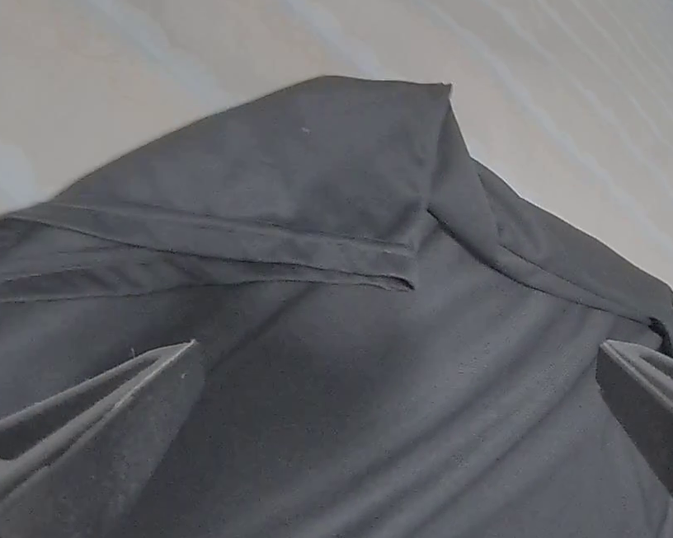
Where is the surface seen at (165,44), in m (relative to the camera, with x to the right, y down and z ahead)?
(-0.073, -0.087, 0.154)

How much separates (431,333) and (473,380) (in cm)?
3.3

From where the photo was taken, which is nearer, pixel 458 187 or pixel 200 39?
pixel 200 39

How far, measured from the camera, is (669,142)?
0.395m

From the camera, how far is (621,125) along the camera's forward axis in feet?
1.088

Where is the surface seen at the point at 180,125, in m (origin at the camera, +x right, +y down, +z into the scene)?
(-0.062, -0.052, 0.155)

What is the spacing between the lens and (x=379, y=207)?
0.185 meters

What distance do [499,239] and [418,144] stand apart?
0.070 meters

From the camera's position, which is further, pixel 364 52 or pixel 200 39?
pixel 364 52

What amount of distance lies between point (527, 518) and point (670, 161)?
0.403 meters

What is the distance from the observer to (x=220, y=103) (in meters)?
0.163

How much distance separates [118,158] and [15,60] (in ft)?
0.185

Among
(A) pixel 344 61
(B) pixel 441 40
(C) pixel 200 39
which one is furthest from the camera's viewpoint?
(B) pixel 441 40

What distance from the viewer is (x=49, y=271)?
128mm

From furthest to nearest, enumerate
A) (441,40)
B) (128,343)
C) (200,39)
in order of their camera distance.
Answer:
(441,40) > (200,39) > (128,343)

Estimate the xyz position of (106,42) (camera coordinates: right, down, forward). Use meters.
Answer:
(-0.094, -0.082, 0.143)

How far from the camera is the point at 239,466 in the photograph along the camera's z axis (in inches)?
5.93

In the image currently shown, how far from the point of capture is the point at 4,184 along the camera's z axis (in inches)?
4.93

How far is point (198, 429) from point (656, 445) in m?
0.132

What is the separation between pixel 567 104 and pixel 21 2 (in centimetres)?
35.2

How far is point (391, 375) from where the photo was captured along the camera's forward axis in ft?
0.598

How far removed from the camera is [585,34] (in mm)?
348

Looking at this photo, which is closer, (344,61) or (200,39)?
(200,39)
